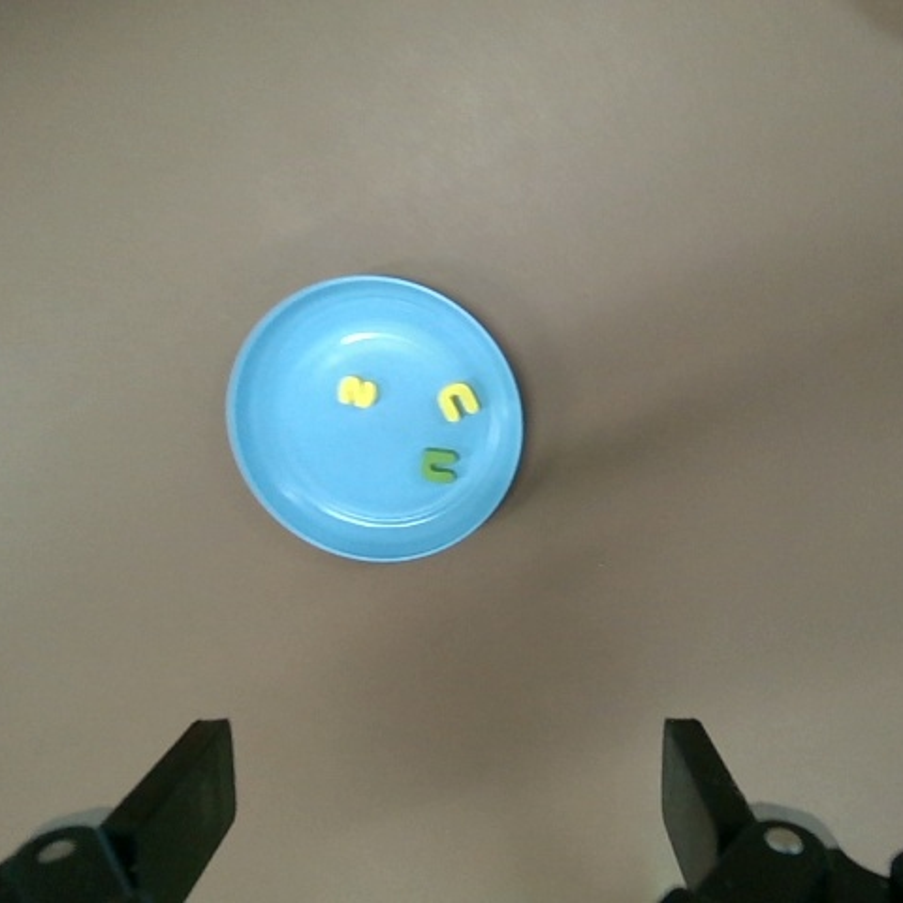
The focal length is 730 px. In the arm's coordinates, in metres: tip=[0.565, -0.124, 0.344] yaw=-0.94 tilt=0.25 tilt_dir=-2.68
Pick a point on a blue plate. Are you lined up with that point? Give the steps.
Blue plate: pixel (375, 418)
Spot straight below the gripper: (501, 387)
Offset right in the picture ≈ -0.087 m
Offset up in the picture ≈ -0.023 m
Picture right, in the arm's axes = (cos(yaw), sin(yaw)) = (cos(-0.94), sin(-0.94)) = (0.590, -0.808)
Picture up, in the arm's axes = (-sin(yaw), cos(yaw)) = (0.808, 0.590)
Move = offset right × picture right + offset up × picture up = -0.087 × (0.590, -0.808) + (-0.023) × (0.808, 0.590) = (-0.070, 0.057) m
New position = tip + move = (0.565, -0.124) + (-0.070, 0.057) = (0.495, -0.067) m
Length of the move = √((-0.070)² + 0.057²) = 0.090 m
Lined up (within 0.02 m)? 0.090 ≥ 0.02, so no
